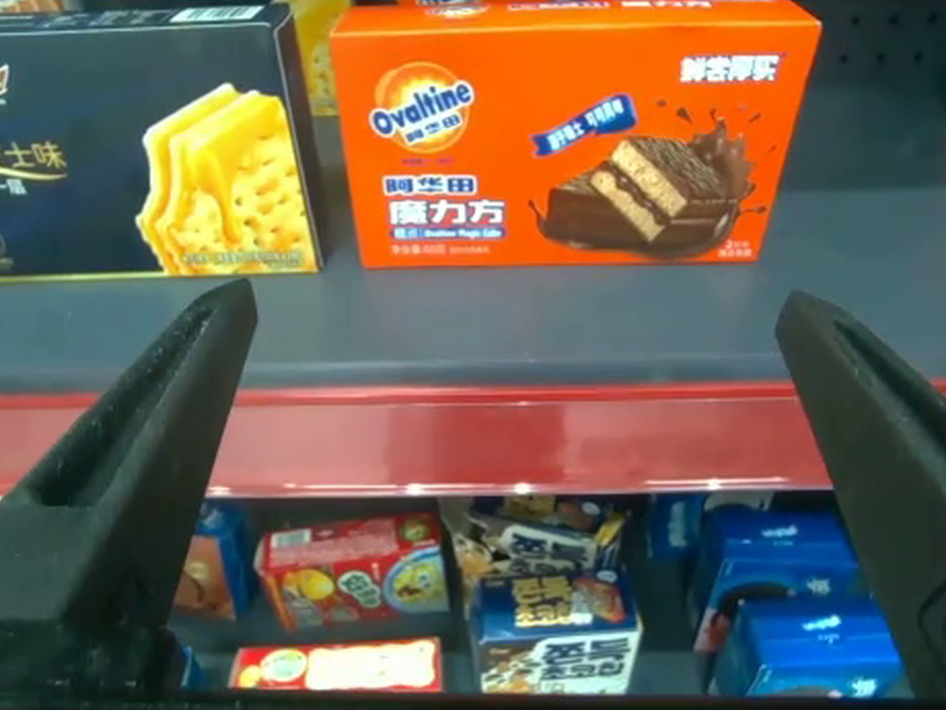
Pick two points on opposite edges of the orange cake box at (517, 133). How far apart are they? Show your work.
True size ≈ 17.4 cm
Edges: (344, 136), (792, 129)
Apparent size = √((792 - 344)² + (136 - 129)²) = 448 px
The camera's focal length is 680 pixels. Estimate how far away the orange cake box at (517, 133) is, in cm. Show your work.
Depth = focal length × true size / apparent size = 680 × 17.4 / 448 = 26.4 cm
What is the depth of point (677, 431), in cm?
24.7
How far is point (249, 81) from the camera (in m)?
0.25
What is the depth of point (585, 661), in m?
0.46
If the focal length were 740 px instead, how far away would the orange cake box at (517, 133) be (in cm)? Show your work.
Depth = focal length × true size / apparent size = 740 × 17.4 / 448 = 28.7 cm
